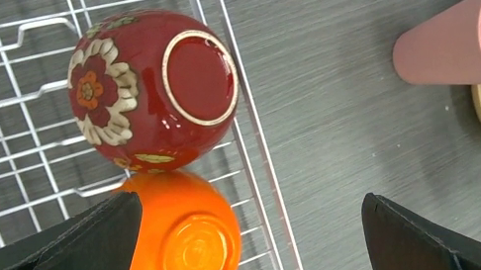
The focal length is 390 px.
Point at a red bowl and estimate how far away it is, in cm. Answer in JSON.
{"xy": [153, 78], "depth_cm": 21.9}
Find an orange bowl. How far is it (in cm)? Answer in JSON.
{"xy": [186, 254], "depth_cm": 25.3}
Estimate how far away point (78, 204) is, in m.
0.34
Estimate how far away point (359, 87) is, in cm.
42.0
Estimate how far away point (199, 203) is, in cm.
26.6
